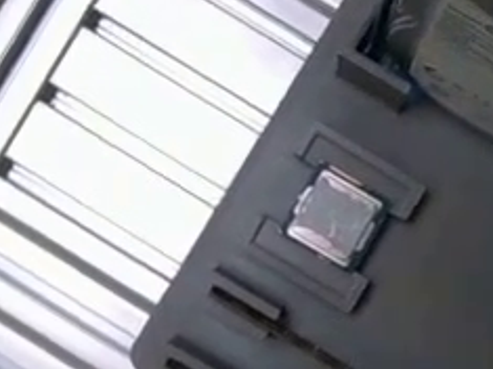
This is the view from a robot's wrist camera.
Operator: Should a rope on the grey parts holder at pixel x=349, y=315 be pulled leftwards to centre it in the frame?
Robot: yes
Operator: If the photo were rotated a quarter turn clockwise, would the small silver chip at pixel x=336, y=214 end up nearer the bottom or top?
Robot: bottom
